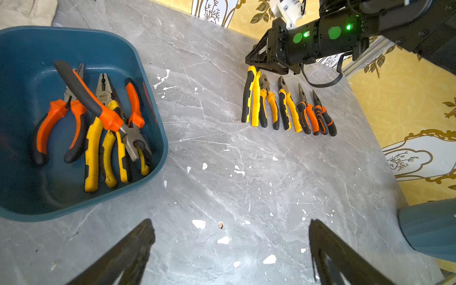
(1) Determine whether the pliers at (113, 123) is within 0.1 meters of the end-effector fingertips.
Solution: no
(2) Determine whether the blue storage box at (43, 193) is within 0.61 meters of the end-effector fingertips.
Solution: yes
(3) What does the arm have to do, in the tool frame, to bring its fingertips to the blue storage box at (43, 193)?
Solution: 0.228 meters to the left, 0.057 meters down and 0.083 meters forward
